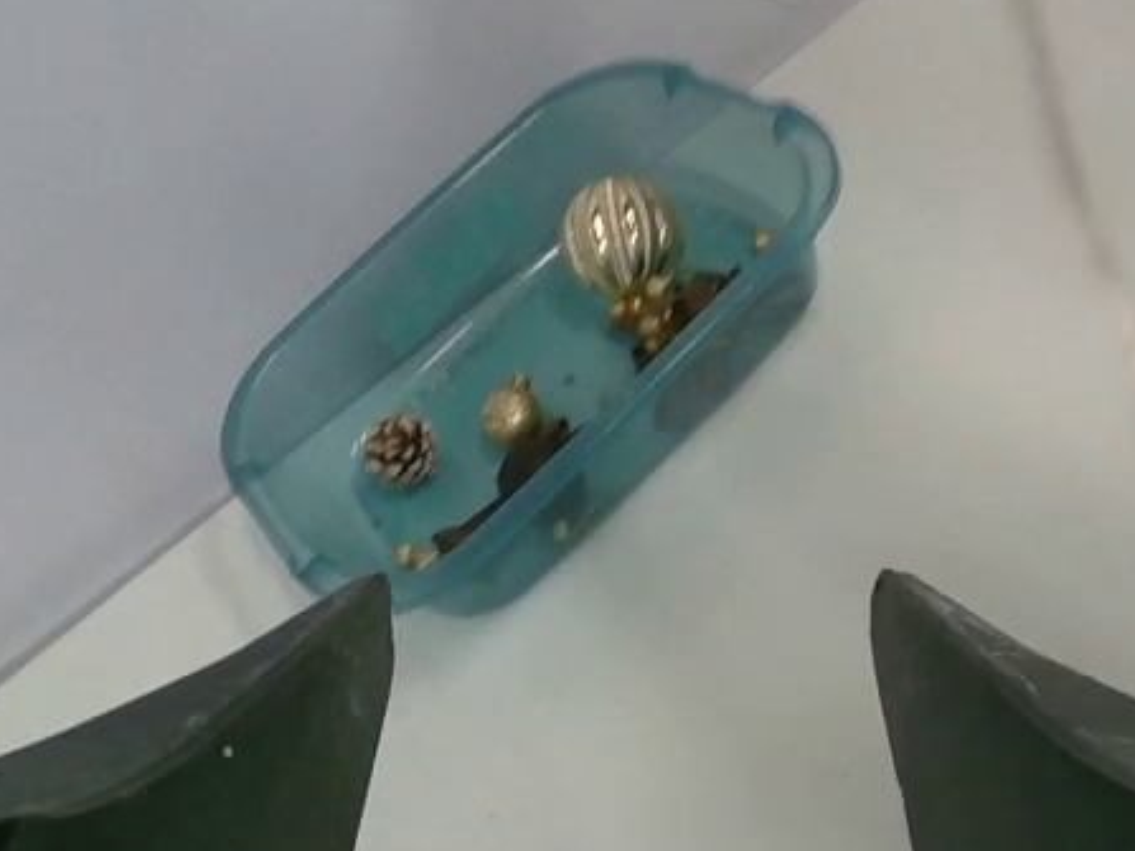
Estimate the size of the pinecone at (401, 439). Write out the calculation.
True size: about 4.4 cm
Edges: (401, 412), (401, 486)
Size in pixels = 486 - 412 = 74 px
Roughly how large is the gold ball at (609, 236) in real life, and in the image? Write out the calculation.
True size: about 7.1 cm
Edges: (566, 260), (671, 204)
Size in pixels = sqrt((671 - 566)^2 + (260 - 204)^2) = 119 px
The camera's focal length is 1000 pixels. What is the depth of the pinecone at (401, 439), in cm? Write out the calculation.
Depth = focal length * true size / size in pixels = 1000 * 4.4 / 74 = 59.5 cm
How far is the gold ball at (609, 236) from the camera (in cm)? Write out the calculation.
Depth = focal length * true size / size in pixels = 1000 * 7.1 / 119 = 59.7 cm
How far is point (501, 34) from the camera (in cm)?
61.0
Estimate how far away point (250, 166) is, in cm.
58.0
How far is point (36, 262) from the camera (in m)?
0.552
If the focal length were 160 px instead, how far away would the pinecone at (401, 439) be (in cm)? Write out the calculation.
Depth = focal length * true size / size in pixels = 160 * 4.4 / 74 = 9.5 cm
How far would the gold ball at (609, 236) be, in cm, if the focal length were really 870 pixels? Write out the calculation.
Depth = focal length * true size / size in pixels = 870 * 7.1 / 119 = 51.9 cm
